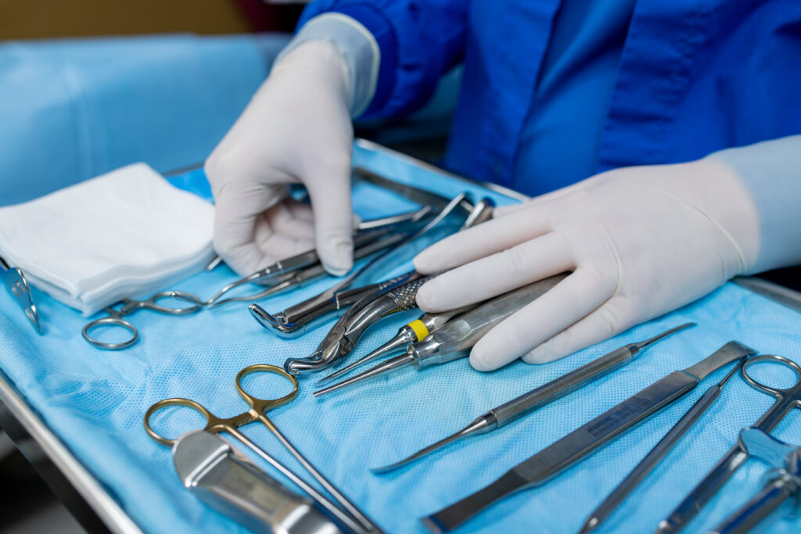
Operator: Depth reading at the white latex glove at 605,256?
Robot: 39.5 centimeters
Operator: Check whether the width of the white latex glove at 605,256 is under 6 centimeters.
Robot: No
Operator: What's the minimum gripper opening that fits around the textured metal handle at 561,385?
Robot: 0.8 centimeters
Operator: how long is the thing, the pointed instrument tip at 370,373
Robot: 5.1 centimeters
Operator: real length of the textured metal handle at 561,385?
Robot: 7.2 centimeters
